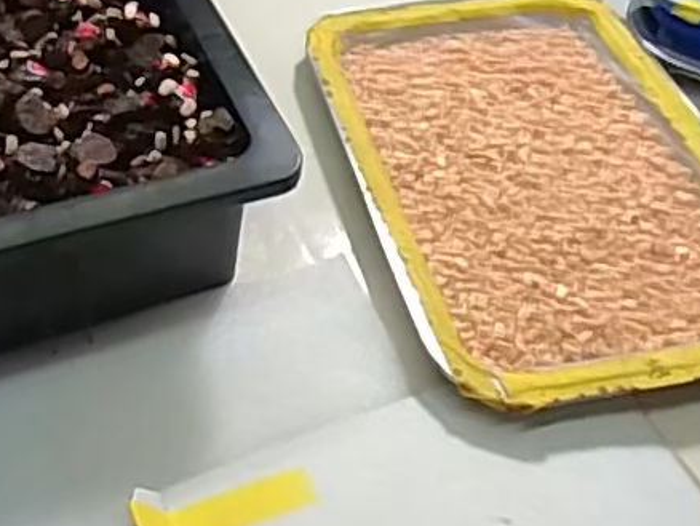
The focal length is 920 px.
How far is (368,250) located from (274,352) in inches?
2.73

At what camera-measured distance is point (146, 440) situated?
0.36 meters

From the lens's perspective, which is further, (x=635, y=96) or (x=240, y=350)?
(x=635, y=96)

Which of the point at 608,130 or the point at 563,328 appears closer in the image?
the point at 563,328

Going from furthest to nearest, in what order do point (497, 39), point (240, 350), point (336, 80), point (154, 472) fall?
point (497, 39), point (336, 80), point (240, 350), point (154, 472)

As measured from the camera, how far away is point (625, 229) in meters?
0.46

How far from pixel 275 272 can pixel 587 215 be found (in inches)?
6.07

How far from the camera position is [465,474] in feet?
1.24

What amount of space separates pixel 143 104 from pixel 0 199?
0.07 meters

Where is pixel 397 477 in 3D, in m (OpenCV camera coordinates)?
(0.017, 0.082, 0.373)

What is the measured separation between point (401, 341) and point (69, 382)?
0.468 feet

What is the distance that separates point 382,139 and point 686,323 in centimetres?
16.5

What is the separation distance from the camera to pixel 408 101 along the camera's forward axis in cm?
50.1

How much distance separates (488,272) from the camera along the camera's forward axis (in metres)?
0.43

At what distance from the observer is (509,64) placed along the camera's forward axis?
20.94 inches

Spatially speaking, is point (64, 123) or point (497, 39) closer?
point (64, 123)

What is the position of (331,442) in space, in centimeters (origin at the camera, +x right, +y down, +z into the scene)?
(-0.8, 7.0, 37.8)

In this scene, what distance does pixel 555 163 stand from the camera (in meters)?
0.48

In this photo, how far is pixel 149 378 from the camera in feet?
1.25

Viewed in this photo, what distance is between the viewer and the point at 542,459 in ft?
1.28

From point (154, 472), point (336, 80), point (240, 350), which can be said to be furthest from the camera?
point (336, 80)

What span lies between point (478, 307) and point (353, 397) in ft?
0.24

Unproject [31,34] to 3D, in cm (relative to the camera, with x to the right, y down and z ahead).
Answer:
(-15.2, -10.8, 41.6)
